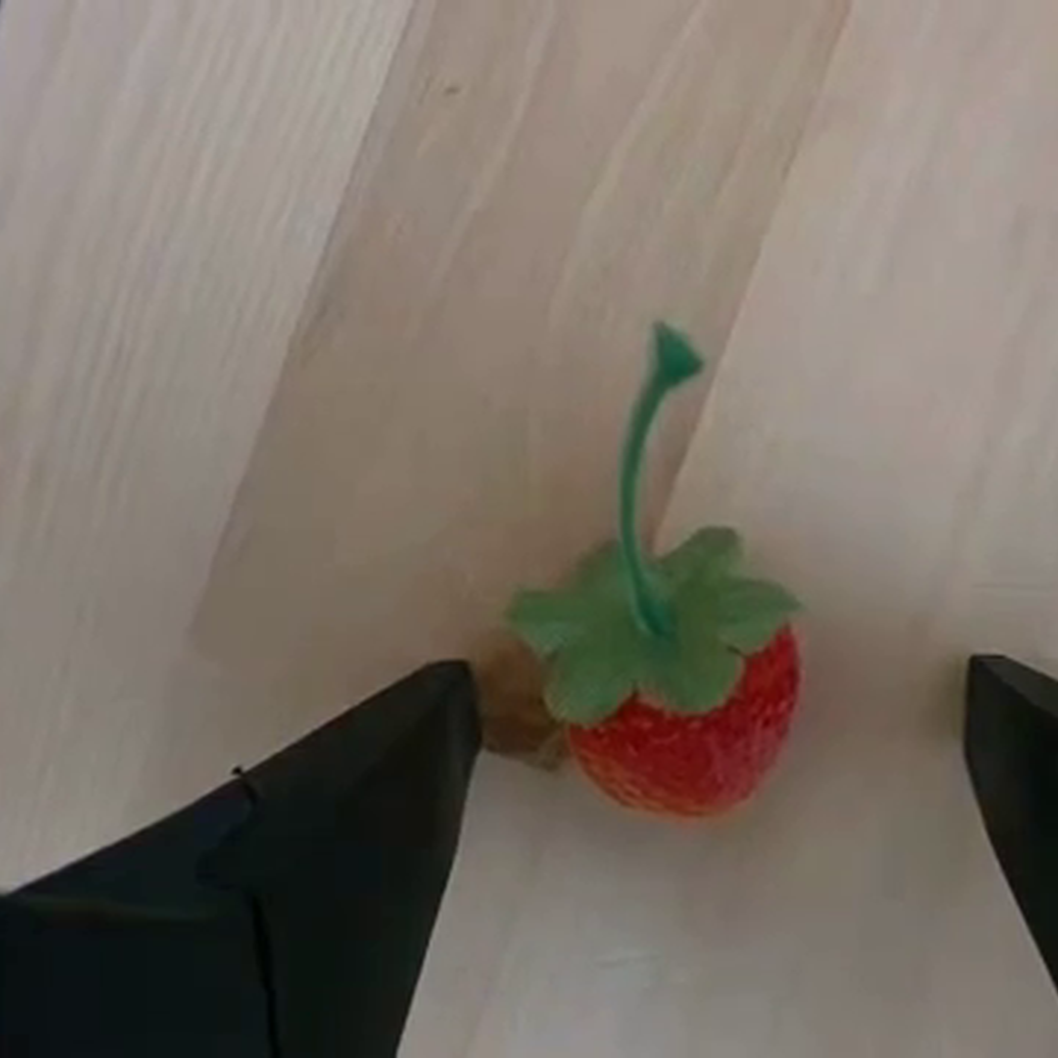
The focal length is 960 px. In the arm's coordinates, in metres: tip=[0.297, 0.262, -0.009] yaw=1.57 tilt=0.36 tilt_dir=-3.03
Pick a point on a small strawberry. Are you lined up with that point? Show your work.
Small strawberry: at (659, 636)
Spot straight below the gripper: (713, 696)
Offset right in the image: about -0.006 m
Offset up in the image: about 0.009 m
Image right, in the arm's axes = (cos(yaw), sin(yaw)) = (cos(1.57), sin(1.57)) = (0.001, 1.000)
Image up, in the arm's axes = (-sin(yaw), cos(yaw)) = (-1.000, 0.001)
Move = offset right * image right + offset up * image up = -0.006 * (0.001, 1.000) + 0.009 * (-1.000, 0.001) = (-0.009, -0.006) m
Target = tip + move = (0.297, 0.262) + (-0.009, -0.006) = (0.288, 0.256) m
Distance to move = sqrt((-0.009)^2 + (-0.006)^2) = 0.011 m
Lined up (within 0.02 m)? 0.011 < 0.02, so yes
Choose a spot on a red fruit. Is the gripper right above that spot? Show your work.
Red fruit: at (680, 765)
Spot straight below the gripper: (713, 696)
Offset right in the image: about -0.004 m
Offset up in the image: about -0.003 m
Image right, in the arm's axes = (cos(yaw), sin(yaw)) = (cos(1.57), sin(1.57)) = (0.001, 1.000)
Image up, in the arm's axes = (-sin(yaw), cos(yaw)) = (-1.000, 0.001)
Move = offset right * image right + offset up * image up = -0.004 * (0.001, 1.000) + (-0.003) * (-1.000, 0.001) = (0.003, -0.004) m
Target = tip + move = (0.297, 0.262) + (0.003, -0.004) = (0.300, 0.258) m
Distance to move = sqrt(0.003^2 + (-0.004)^2) = 0.005 m
Lined up (within 0.02 m)? 0.005 < 0.02, so yes
